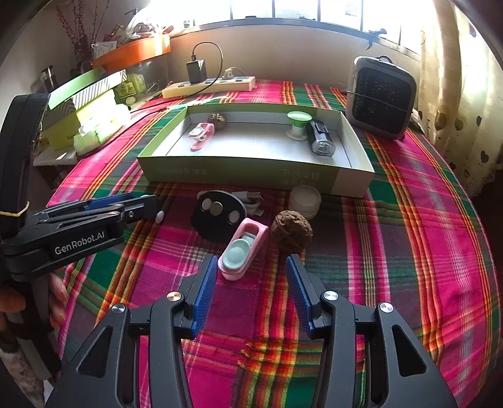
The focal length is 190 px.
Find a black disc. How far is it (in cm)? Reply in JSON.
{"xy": [218, 213], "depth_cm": 14.6}
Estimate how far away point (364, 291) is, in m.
0.119
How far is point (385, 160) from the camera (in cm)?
21.8
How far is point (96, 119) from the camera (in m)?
0.277
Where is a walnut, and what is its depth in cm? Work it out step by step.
Location: (292, 232)
Edge pixels: (275, 217), (305, 247)
Apparent span = √((305 - 275)² + (247 - 217)²) = 42 px
Physical span ≈ 3.1 cm
Distance from the camera = focal length · physical span / apparent span = 190 · 3.1 / 42 = 14.0 cm
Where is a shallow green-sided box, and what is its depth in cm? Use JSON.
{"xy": [251, 174], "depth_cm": 17.4}
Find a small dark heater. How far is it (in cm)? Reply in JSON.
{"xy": [382, 96], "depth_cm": 20.9}
